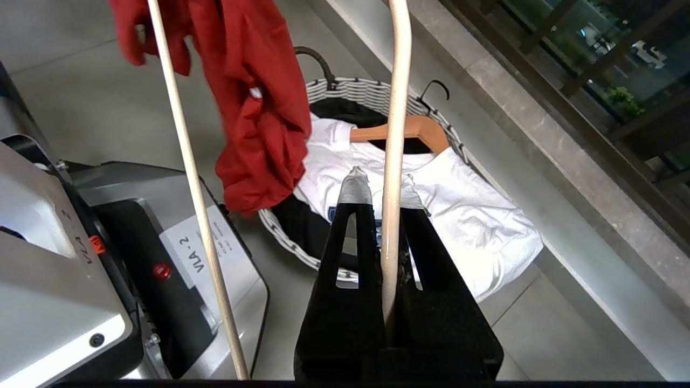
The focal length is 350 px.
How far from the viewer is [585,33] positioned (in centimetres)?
65.6

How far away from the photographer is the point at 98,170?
0.567 m

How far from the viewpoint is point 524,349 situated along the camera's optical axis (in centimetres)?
83.3

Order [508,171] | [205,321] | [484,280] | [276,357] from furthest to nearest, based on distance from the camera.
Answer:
1. [508,171]
2. [276,357]
3. [205,321]
4. [484,280]

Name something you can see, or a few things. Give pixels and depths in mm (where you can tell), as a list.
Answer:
- white T-shirt (475,215): 476 mm
- laundry basket (371,88): 637 mm
- wooden hanger (415,129)

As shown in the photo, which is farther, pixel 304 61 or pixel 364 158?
pixel 304 61

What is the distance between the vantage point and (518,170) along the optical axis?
81.9 centimetres

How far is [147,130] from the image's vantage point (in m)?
0.919

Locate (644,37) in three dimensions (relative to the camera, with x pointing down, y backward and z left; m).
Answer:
(-0.273, -0.582, -0.505)

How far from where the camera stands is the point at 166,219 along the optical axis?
553 mm

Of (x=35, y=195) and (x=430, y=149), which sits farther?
(x=430, y=149)

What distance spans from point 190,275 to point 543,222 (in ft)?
2.599

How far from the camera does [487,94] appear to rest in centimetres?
74.7

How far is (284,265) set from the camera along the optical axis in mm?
741

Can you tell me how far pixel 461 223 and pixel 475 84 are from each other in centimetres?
42.7

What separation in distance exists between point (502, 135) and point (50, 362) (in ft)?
2.743

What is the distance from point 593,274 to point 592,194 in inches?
9.20

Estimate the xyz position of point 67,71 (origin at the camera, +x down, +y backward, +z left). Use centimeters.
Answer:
(-35.4, -96.3, 78.3)
